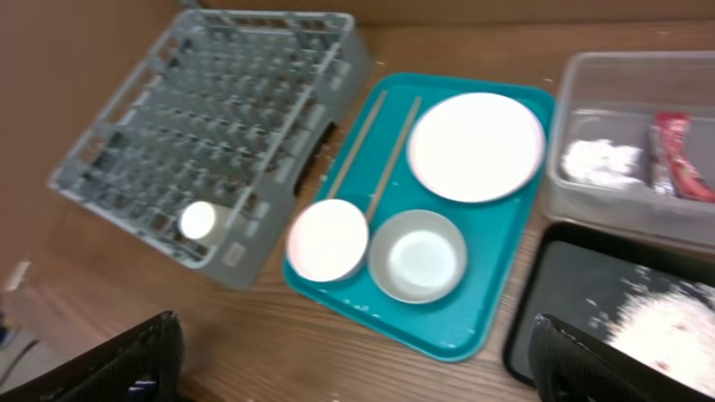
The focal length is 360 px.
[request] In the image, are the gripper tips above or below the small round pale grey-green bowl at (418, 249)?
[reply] below
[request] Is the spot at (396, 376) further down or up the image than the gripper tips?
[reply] down
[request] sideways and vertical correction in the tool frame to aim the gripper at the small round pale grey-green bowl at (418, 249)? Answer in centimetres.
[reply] right 8.5 cm, down 19.7 cm
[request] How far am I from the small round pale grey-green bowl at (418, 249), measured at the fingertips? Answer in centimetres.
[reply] 41.2 cm
